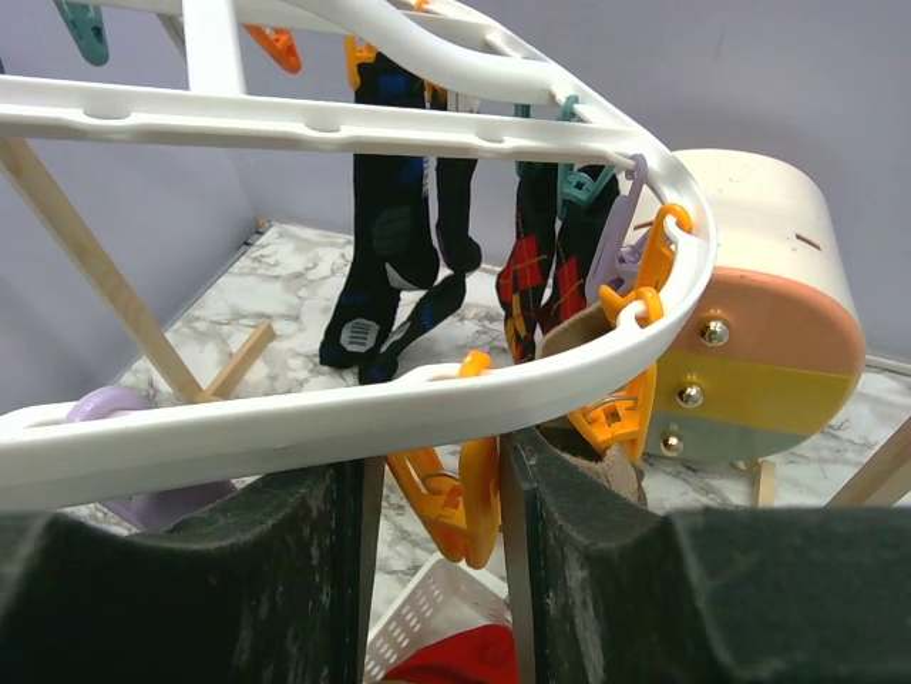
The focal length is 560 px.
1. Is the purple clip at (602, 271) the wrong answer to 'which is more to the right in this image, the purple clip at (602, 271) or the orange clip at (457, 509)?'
no
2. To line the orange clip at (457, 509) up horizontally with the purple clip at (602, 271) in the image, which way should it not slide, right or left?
left
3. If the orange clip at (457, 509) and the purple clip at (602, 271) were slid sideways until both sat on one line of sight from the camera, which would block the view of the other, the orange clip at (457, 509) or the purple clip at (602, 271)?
the orange clip
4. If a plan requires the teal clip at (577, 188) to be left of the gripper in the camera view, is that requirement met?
no
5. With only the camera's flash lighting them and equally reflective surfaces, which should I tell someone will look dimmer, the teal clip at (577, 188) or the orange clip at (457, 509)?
the teal clip
